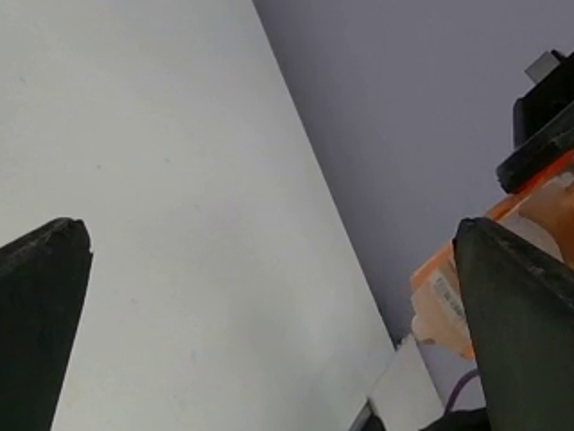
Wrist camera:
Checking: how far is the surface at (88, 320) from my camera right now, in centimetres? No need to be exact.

Close to 41 centimetres.

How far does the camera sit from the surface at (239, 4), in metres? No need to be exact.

0.78 metres from the camera.

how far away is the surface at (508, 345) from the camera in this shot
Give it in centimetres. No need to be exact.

11 centimetres or so.

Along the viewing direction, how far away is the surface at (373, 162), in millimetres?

About 866 millimetres from the camera.

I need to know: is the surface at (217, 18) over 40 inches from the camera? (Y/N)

N

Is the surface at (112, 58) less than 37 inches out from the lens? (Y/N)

Y

